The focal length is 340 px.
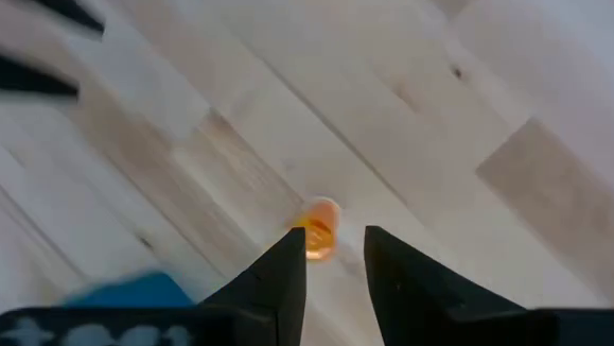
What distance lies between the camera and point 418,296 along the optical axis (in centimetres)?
6.7

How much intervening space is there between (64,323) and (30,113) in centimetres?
28.0

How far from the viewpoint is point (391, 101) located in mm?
212

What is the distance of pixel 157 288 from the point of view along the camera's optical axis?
0.232 meters

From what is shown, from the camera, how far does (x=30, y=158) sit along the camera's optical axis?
0.248 metres

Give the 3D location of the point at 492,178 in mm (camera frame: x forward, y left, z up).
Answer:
(206, -112, -4)

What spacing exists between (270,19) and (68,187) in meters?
0.185

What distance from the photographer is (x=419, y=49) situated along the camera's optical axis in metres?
0.208

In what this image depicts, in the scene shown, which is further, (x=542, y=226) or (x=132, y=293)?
(x=132, y=293)

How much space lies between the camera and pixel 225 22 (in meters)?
0.223

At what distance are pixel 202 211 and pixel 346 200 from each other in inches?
3.84

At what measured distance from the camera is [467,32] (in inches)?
8.01

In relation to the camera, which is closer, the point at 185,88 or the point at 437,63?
the point at 437,63

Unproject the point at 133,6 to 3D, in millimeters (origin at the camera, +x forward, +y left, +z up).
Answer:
(231, 116, 111)

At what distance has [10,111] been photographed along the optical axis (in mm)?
248

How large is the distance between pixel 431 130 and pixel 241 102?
121 millimetres
